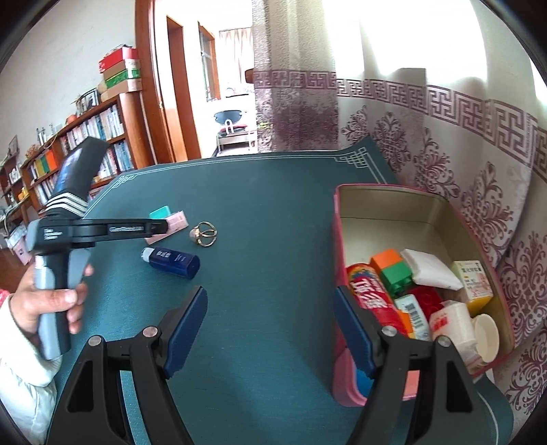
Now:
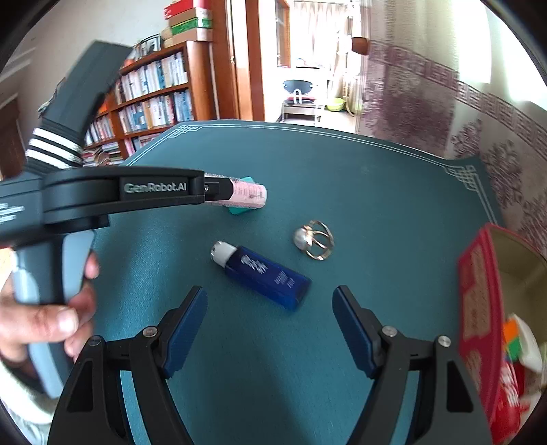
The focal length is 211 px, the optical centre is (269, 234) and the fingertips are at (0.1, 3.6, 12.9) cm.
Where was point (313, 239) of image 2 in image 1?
[200, 233]
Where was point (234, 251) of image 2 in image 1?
[153, 250]
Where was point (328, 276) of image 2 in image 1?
[215, 255]
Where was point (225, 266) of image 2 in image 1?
[149, 259]
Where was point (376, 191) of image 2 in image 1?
[258, 193]
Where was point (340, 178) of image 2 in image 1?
[231, 191]
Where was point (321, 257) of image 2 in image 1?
[209, 244]
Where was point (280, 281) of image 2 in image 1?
[177, 260]
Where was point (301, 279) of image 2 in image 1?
[190, 256]
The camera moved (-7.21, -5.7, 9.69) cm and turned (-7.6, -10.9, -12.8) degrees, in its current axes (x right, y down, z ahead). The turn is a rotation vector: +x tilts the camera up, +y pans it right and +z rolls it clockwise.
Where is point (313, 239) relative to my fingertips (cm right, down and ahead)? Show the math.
In image 1: (200, 233)
Lens distortion: small
Corrected for the turn = (200, 233) rotated by (7.6, 10.9, 12.8) degrees = (246, 195)
Parallax in x = 246 - 313 = -67 px
Pixels from centre = 246 - 269 = -23 px
Depth = (focal length × move right - pixels from centre × move ahead) / parallax = (211 × (-7.21) - (-23) × 9.69) / (-67) = (-1521.31 - (-222.87)) / (-67) = -1298.44 / (-67) = 19.4 cm
Right of the camera = (x - centre x) × depth / focal length = (313 - 269) × 19.4 / 211 = 4.0 cm
Down from the camera = (y - centre y) × depth / focal length = (239 - 234) × 19.4 / 211 = 0.5 cm
From the fingertips = (right, down, depth) - fingertips = (4.0, 0.5, 19.4) - (0.1, 3.6, 12.9) = (3.9, -3.1, 6.5) cm
Between the fingers? no
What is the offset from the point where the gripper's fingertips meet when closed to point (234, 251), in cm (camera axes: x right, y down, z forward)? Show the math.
In image 1: (153, 250)
Lens distortion: noticeable, but triangulation still works here
Corrected for the turn = (153, 250) rotated by (7.6, 10.9, 12.8) degrees = (202, 202)
Parallax in y = 202 - 251 = -49 px
Pixels from centre = 202 - 234 = -32 px
Depth = (focal length × move down - pixels from centre × move ahead) / parallax = (211 × (-5.7) - (-32) × 9.69) / (-49) = (-1202.7 - (-310.08)) / (-49) = -892.62 / (-49) = 18.2 cm
Right of the camera = (x - centre x) × depth / focal length = (234 - 269) × 18.2 / 211 = -3.0 cm
Down from the camera = (y - centre y) × depth / focal length = (251 - 234) × 18.2 / 211 = 1.5 cm
From the fingertips = (right, down, depth) - fingertips = (-3.0, 1.5, 18.2) - (0.1, 3.6, 12.9) = (-3.1, -2.1, 5.3) cm
Between the fingers? no
